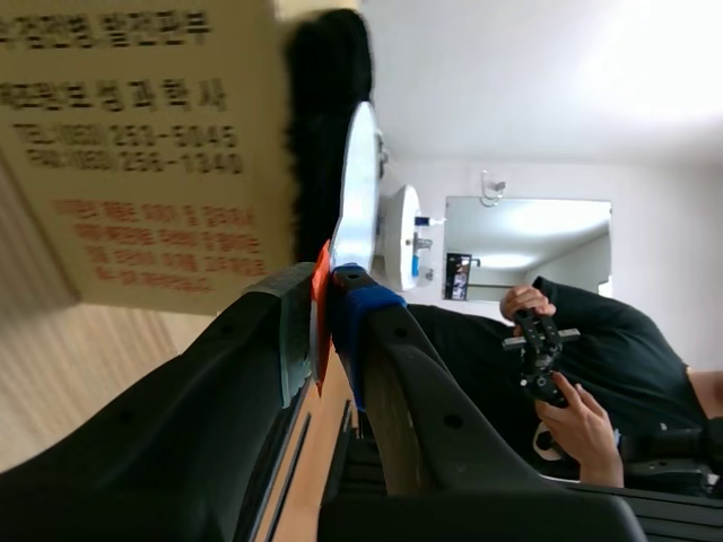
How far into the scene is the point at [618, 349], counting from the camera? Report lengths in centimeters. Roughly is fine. 91 centimeters
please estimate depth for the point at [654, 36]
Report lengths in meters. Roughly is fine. 1.48 meters
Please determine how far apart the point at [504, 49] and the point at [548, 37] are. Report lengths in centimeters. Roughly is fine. 16 centimeters
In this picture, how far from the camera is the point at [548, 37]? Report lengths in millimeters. 1543 millimeters
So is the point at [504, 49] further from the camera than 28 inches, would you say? yes
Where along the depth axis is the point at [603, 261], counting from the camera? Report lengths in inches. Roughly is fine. 99 inches
